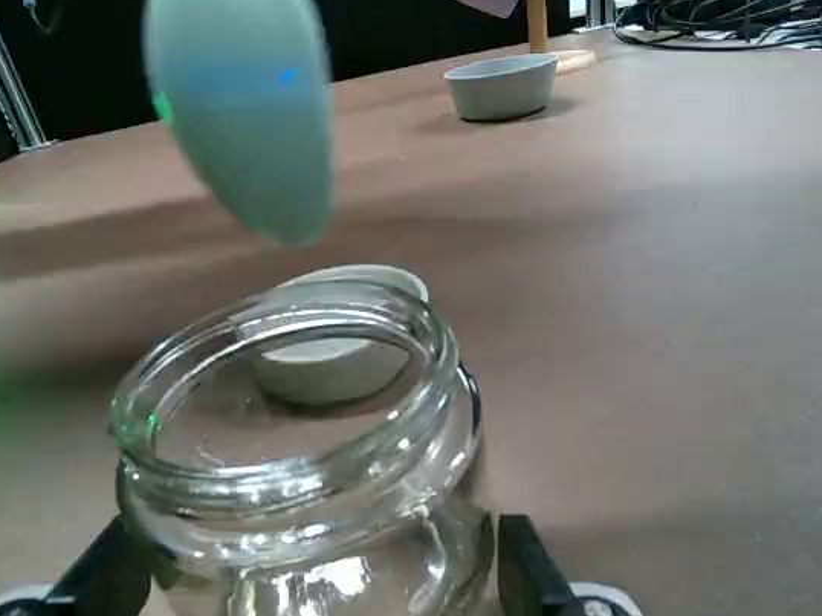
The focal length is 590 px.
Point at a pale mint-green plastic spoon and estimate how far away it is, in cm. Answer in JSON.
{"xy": [240, 90], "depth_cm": 18.5}
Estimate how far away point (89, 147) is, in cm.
106.9
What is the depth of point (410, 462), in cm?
14.2
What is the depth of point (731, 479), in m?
0.161
